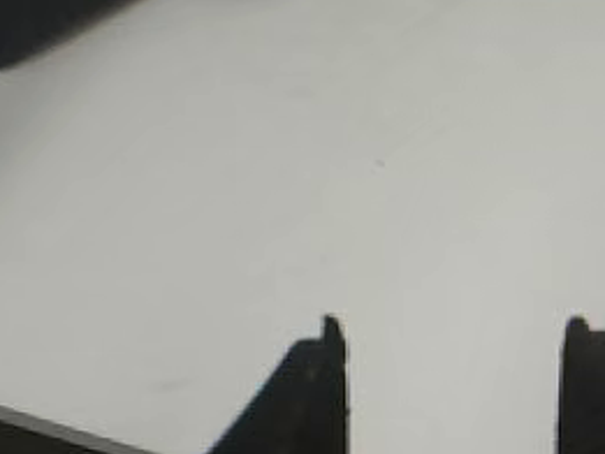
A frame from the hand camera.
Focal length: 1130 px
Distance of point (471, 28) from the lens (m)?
Point (471, 28) sits about 0.505 meters away.
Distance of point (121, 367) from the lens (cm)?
Close to 42.8 centimeters.
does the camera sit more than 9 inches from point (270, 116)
Yes.
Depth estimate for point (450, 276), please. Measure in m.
0.431 meters.
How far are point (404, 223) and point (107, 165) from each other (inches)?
Best guess: 5.0 inches.
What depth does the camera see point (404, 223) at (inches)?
The camera is 17.6 inches from point (404, 223).
